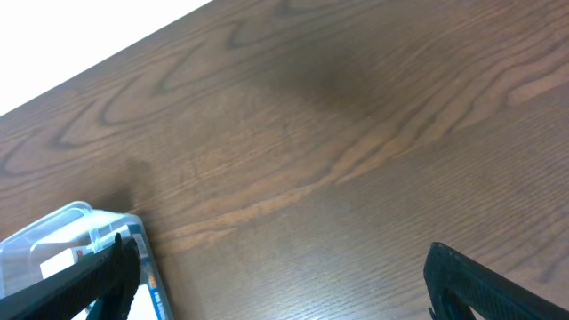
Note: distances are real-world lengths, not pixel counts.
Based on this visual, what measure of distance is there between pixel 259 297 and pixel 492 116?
354 mm

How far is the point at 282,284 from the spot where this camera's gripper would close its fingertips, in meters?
0.282

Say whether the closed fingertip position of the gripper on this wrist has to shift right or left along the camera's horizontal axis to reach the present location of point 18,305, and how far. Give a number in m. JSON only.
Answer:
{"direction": "left", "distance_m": 0.056}

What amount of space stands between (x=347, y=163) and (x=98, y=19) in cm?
41.1

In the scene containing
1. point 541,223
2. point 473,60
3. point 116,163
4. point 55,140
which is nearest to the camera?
point 541,223

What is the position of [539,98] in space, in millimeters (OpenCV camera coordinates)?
(299, -70, 332)

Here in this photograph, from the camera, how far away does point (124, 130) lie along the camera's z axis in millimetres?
447

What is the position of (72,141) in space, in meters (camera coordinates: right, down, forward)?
(-0.340, -0.028, 0.464)

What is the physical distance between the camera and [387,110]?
366mm

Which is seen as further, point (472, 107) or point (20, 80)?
point (20, 80)

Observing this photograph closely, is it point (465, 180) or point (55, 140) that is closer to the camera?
point (465, 180)

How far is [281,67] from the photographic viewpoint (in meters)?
0.411

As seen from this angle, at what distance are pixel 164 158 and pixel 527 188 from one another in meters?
0.457

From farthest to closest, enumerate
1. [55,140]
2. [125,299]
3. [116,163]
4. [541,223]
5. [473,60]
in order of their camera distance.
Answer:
[55,140] > [116,163] > [473,60] > [541,223] > [125,299]

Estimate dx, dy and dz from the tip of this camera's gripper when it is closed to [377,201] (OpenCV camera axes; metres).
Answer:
(0.115, 0.016, 0.252)

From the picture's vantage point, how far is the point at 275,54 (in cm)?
41.7

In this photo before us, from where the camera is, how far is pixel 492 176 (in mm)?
325

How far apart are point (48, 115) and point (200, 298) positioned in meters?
0.406

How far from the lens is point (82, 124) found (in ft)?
1.534

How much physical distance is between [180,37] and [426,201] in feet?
1.412

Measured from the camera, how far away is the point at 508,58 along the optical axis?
0.348 meters

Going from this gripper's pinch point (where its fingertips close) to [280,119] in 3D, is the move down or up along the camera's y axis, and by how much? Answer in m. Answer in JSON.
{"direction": "up", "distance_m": 0.088}

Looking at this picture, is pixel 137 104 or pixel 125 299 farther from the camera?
pixel 137 104

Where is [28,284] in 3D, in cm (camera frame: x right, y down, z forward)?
(-30.9, 15.2, 34.8)

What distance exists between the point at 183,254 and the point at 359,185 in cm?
24.9

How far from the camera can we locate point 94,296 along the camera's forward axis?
73mm

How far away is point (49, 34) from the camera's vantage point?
409 mm
